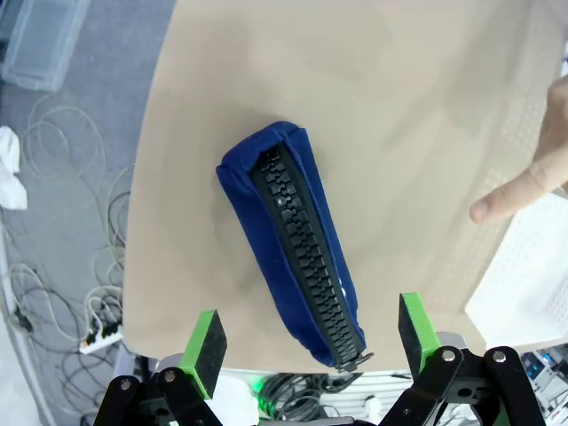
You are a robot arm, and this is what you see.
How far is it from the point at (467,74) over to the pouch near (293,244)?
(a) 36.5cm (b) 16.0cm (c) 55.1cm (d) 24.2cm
d
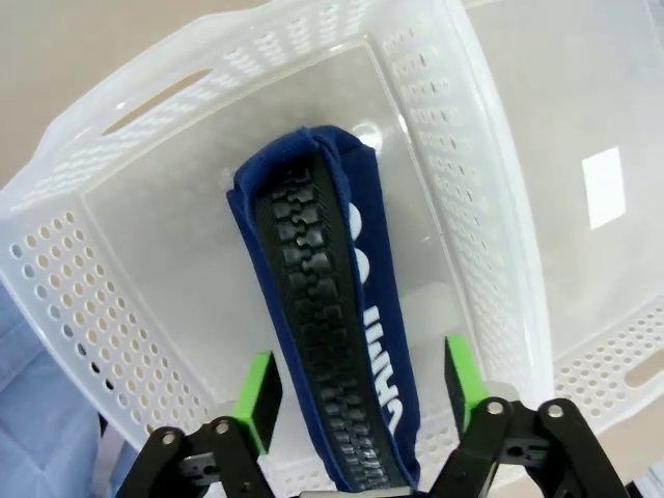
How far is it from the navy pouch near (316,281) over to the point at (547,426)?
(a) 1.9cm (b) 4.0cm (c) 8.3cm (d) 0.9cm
c
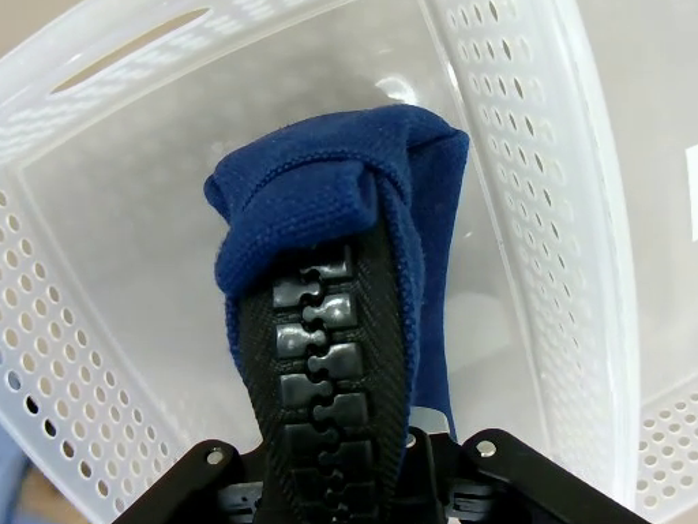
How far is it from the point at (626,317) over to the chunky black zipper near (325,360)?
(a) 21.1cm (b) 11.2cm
b
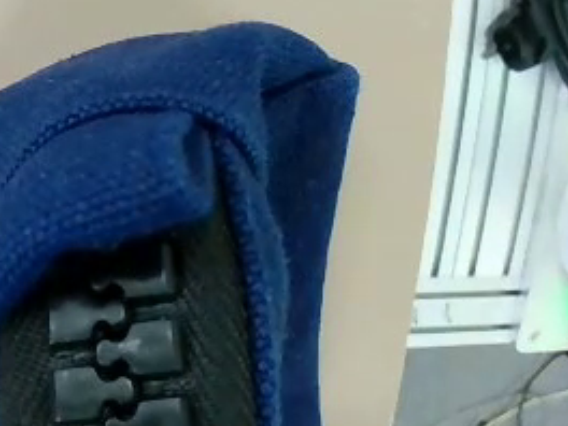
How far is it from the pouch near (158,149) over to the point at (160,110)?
1.0cm
